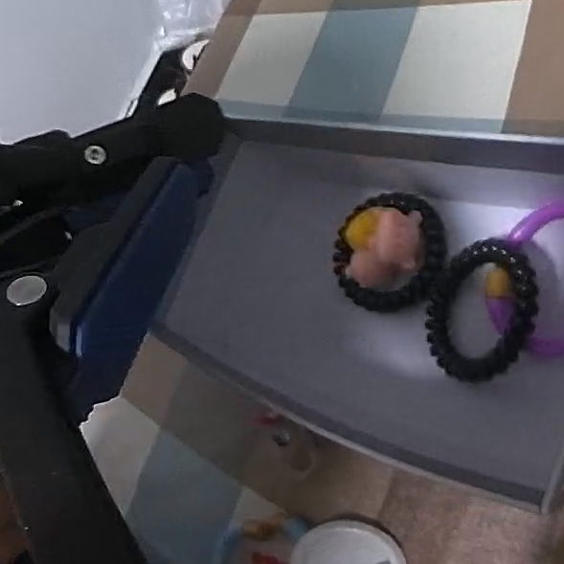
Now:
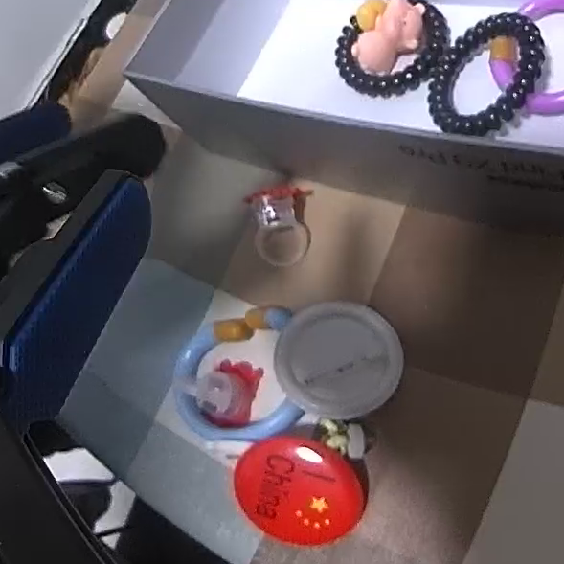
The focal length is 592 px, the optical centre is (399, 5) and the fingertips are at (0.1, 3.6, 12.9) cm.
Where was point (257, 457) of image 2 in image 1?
out of view
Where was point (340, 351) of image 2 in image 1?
out of view
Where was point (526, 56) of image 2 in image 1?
[518, 294]
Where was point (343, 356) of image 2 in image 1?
out of view
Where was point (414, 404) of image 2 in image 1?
out of view
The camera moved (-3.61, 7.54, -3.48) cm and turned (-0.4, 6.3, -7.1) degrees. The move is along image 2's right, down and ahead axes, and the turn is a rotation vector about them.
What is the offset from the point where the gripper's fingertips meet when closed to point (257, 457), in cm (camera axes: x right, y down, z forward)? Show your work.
In image 1: out of view, so can't triangulate
Depth ≈ 13.9 cm
Right of the camera ≈ -4.4 cm
Down from the camera ≈ 13.9 cm
Offset = (right, down, depth) - fingertips = (-4.4, 13.9, 13.9) - (0.1, 3.6, 12.9) = (-4.5, 10.3, 1.0) cm
Between the fingers? no
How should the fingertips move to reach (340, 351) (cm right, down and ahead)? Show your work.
In image 1: out of view, so can't triangulate
Depth ≈ 16.7 cm
Right of the camera ≈ -1.9 cm
Down from the camera ≈ 11.2 cm
Offset = (right, down, depth) - fingertips = (-1.9, 11.2, 16.7) - (0.1, 3.6, 12.9) = (-2.0, 7.6, 3.8) cm
Between the fingers? no
